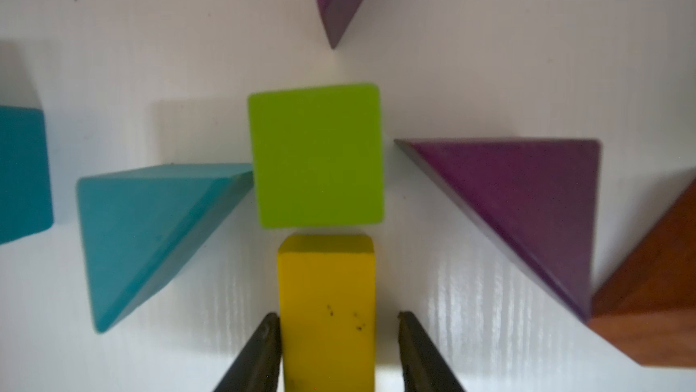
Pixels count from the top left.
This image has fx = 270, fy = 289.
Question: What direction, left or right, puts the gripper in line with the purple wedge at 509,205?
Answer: Right

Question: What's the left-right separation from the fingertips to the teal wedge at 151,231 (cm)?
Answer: Left 5.0 centimeters

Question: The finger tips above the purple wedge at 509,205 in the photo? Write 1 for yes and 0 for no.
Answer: 0

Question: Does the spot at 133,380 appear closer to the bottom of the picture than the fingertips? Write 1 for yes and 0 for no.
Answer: 1

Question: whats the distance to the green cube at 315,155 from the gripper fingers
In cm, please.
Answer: 6.2 centimeters

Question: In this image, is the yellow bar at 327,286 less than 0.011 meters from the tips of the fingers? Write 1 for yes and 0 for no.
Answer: 0

